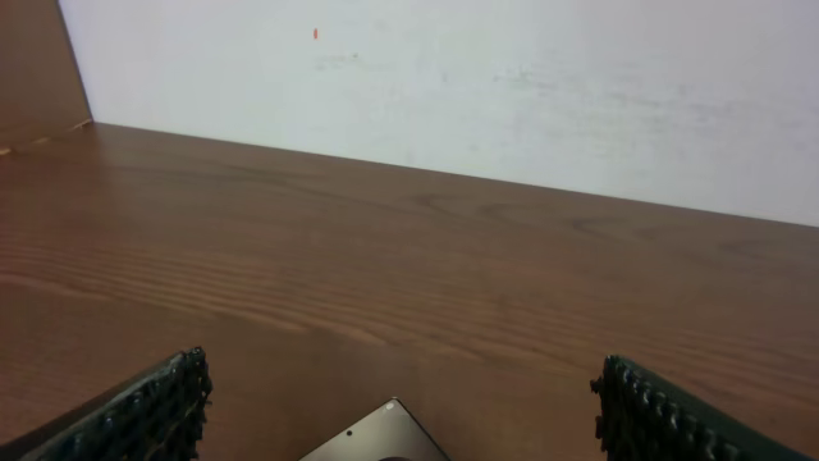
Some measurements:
Where is the phone vertically relative to where my hand is pointing, in the wrist camera image in meters? A rough figure will do.
0.15 m down.
Depth to the phone, please. (Unit: meters) A rough figure will do.
0.25 m.
The phone on the left side of the tool?
Yes.
